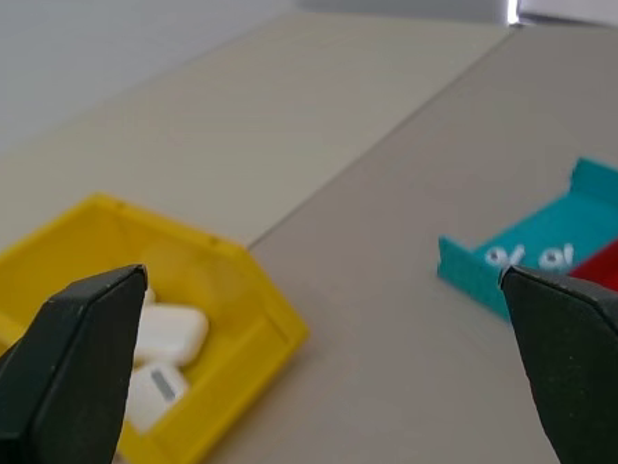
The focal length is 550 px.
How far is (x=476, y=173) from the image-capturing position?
0.474 m

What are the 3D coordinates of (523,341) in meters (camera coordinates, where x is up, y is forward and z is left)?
(-0.019, 0.096, -0.037)

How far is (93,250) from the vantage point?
35.4cm

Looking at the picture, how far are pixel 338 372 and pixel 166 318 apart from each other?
0.109 metres

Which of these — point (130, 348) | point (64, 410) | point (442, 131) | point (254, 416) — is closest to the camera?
point (64, 410)

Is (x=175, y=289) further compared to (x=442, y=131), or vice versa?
(x=442, y=131)

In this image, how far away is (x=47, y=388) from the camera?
0.200 feet

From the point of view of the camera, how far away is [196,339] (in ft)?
1.038

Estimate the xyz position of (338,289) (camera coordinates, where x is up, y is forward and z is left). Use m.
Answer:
(-0.039, 0.366, -0.019)

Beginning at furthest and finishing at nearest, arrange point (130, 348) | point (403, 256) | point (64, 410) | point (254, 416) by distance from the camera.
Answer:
point (403, 256)
point (254, 416)
point (130, 348)
point (64, 410)

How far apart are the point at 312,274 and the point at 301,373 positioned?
3.56 inches

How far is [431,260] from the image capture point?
1.258ft

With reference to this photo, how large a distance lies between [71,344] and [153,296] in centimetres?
29.3

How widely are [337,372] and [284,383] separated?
30mm

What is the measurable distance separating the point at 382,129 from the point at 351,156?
2.46 inches

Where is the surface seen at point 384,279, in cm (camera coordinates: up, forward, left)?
(-3.3, 37.1, -5.0)

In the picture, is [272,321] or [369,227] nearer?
[272,321]

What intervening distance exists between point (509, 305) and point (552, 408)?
0.021m

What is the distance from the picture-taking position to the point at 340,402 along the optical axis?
28.9 centimetres

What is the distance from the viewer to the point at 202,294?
323mm

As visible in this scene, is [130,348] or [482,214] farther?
[482,214]

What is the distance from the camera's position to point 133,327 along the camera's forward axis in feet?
0.303

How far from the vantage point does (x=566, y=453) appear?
83 mm
